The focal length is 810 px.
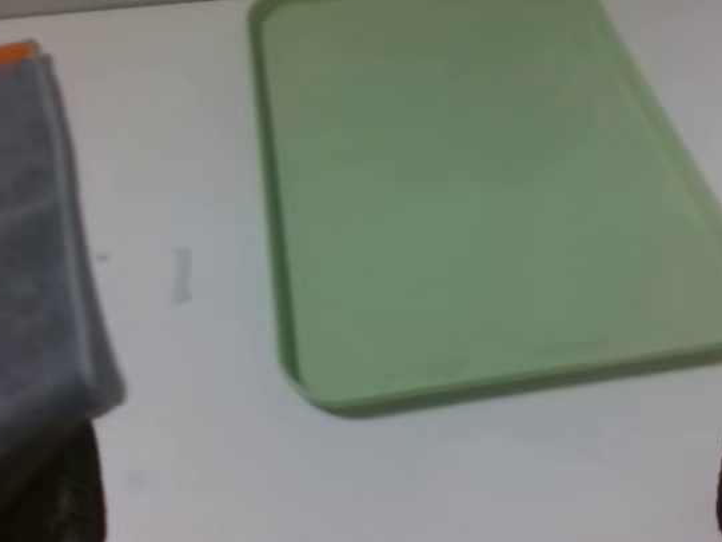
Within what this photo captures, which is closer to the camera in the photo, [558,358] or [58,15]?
[558,358]

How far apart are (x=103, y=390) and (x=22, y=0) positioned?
0.33 m

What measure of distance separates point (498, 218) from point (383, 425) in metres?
0.14

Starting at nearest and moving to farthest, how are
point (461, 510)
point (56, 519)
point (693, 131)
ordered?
point (56, 519), point (461, 510), point (693, 131)

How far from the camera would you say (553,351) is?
0.42 meters

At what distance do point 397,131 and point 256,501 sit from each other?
25.1 cm

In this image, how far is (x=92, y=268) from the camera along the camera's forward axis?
47.5cm

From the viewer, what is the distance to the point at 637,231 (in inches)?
18.12

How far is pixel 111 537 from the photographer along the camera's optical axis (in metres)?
0.38

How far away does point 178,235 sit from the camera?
0.48 metres

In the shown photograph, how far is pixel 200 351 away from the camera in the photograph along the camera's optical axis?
436 millimetres

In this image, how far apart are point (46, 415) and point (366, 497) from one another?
16.4 cm

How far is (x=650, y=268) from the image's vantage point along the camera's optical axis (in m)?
0.44

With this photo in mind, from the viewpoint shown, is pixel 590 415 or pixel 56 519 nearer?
pixel 56 519

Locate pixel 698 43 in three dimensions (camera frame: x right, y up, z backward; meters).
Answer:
(0.233, 0.157, -0.558)

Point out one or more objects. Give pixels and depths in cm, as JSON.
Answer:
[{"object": "tray", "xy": [490, 163], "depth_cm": 50.0}, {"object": "towel", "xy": [11, 242], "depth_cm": 47.6}]

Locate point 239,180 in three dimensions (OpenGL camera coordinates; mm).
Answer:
(-75, 56, -508)

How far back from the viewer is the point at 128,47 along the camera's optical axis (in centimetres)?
59.3
